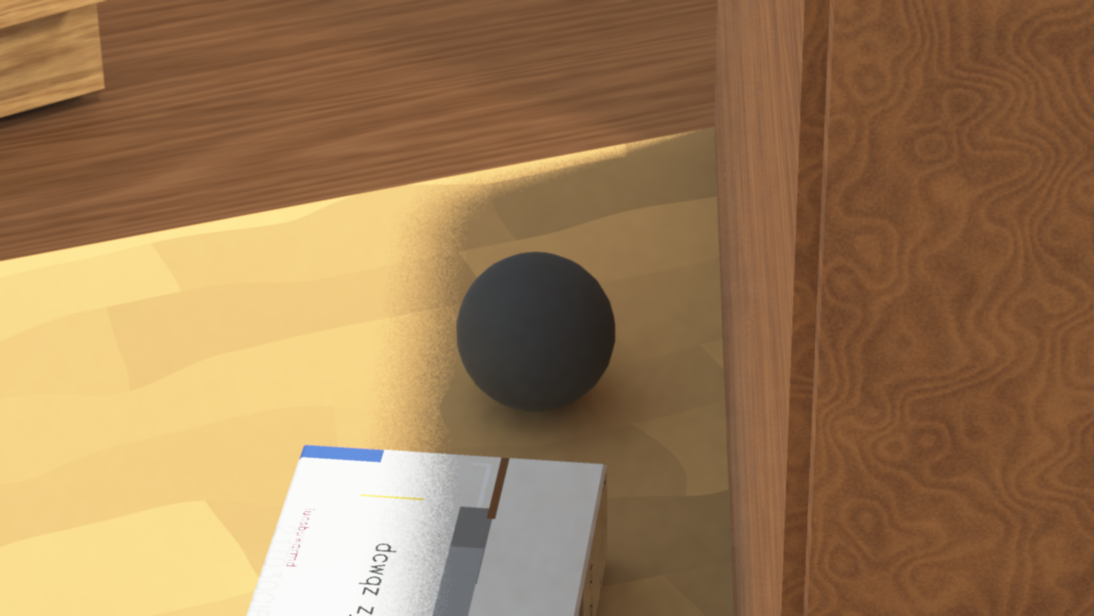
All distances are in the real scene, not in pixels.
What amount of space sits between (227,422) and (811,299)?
34.5 cm

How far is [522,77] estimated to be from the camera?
2.583 m

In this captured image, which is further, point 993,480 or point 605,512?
point 605,512

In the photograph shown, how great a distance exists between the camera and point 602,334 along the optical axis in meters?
0.768

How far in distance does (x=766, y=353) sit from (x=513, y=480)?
0.570ft

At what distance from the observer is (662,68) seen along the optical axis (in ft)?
8.508

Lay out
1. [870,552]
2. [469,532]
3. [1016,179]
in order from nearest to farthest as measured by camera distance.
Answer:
[1016,179], [870,552], [469,532]

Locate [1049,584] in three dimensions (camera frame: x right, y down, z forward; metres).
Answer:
(0.077, 0.042, 0.476)

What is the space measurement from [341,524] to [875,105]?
292 millimetres

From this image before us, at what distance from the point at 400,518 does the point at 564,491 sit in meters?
0.038

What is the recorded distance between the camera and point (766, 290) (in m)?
0.549

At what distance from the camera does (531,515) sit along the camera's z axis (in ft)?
2.299

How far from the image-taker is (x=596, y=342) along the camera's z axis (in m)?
0.767

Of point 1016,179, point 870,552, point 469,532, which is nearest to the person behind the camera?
point 1016,179

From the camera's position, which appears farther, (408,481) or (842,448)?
(408,481)

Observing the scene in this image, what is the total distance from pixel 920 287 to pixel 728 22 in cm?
33.5

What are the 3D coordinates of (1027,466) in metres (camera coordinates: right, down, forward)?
(0.071, 0.024, 0.464)

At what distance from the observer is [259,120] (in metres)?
2.524

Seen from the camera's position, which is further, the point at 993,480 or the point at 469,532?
the point at 469,532

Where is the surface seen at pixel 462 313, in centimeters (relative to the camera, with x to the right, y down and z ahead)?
(-2.1, 0.1, 77.3)

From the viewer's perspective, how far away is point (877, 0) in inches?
16.69

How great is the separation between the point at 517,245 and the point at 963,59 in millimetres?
430

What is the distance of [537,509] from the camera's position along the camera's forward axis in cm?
70.3
